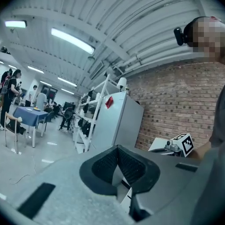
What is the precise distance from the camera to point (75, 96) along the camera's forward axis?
531.4 cm

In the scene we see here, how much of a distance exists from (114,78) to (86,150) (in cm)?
215.7

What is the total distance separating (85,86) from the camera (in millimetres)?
4238

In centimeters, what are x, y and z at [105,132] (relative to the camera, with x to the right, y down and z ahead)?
(-8.9, 25.4, 83.9)

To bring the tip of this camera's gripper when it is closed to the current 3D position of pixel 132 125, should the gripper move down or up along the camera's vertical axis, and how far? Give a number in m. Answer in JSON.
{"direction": "down", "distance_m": 0.123}

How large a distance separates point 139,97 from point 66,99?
5.766m

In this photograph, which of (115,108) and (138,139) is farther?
(138,139)

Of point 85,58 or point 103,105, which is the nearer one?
point 103,105

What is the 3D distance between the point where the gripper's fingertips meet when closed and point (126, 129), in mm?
758

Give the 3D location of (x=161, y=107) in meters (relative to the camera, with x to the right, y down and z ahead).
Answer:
(0.781, -0.090, 0.912)

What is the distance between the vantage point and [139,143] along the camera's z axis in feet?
3.362

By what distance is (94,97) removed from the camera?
91.19 inches

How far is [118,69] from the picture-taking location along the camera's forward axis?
162.4 cm

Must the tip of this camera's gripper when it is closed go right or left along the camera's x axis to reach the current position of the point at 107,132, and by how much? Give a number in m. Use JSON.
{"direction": "left", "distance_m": 0.075}

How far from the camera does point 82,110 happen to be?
2231 mm

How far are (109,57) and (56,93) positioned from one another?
5.197 metres

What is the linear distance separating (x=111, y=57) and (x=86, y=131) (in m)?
2.098

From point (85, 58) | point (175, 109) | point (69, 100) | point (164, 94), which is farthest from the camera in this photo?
point (69, 100)

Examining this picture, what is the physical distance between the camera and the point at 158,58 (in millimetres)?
899

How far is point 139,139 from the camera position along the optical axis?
1.040 m

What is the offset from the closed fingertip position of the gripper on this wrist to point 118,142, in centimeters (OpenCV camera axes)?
(6.5, 31.4, 65.6)

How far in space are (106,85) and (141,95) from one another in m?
0.745

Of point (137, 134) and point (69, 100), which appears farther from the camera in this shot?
point (69, 100)

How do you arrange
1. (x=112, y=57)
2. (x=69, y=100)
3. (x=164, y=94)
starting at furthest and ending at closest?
(x=69, y=100), (x=112, y=57), (x=164, y=94)

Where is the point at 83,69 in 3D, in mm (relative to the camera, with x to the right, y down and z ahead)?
(-1301, -1898, 2525)

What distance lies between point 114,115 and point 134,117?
324 mm

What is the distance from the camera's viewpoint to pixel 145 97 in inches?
47.28
